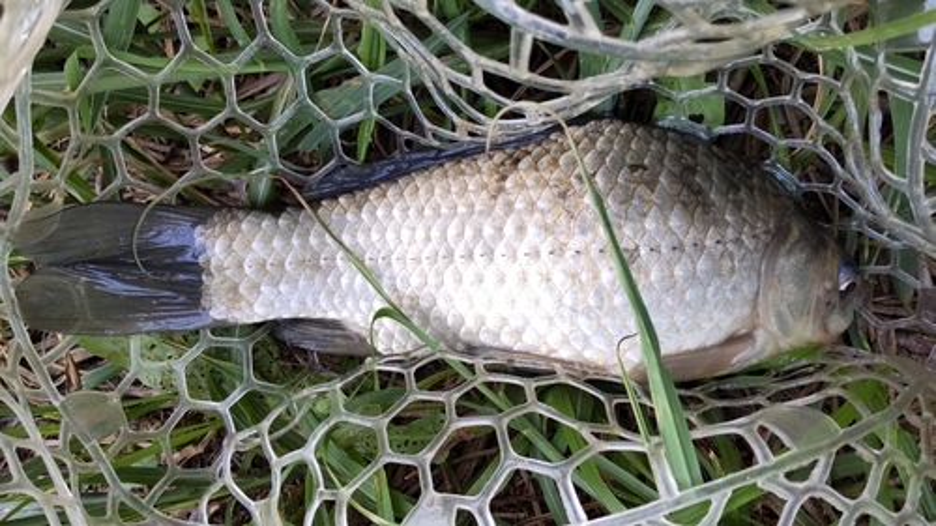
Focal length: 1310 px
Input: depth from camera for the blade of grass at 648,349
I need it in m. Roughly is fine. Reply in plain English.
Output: Roughly 0.41 m from the viewpoint.
